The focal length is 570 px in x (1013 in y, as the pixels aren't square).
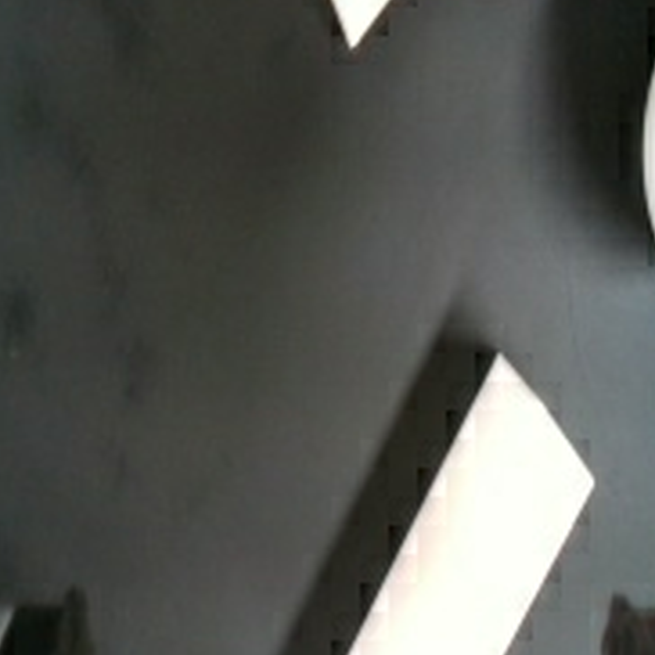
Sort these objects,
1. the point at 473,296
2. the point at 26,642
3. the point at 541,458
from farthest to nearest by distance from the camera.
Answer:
the point at 473,296, the point at 541,458, the point at 26,642

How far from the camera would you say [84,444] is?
0.17 meters

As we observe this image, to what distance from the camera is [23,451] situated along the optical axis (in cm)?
17.1

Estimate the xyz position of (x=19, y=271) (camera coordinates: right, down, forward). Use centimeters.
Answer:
(-9.0, -0.9, 16.5)

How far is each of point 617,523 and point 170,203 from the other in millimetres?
155

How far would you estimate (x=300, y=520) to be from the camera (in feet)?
0.60

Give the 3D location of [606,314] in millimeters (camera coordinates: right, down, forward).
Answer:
(87, -2, 182)

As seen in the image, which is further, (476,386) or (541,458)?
(476,386)

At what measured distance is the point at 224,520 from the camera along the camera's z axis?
18.0cm

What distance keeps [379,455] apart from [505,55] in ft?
0.25

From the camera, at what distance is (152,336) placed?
0.17 meters

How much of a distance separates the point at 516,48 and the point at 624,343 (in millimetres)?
64

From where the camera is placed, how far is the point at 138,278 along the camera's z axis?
16.8cm

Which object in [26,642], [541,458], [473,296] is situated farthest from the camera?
[473,296]

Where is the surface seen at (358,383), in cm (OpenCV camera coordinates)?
(1.0, 1.0, 17.8)

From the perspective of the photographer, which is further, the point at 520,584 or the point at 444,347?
the point at 444,347

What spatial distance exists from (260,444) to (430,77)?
0.264ft

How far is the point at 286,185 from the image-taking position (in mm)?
168

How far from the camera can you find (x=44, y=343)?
16.8 centimetres

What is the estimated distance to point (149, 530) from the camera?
0.584 ft

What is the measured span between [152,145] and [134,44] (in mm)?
16

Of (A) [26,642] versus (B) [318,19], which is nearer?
(A) [26,642]

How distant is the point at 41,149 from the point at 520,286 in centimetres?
14.4
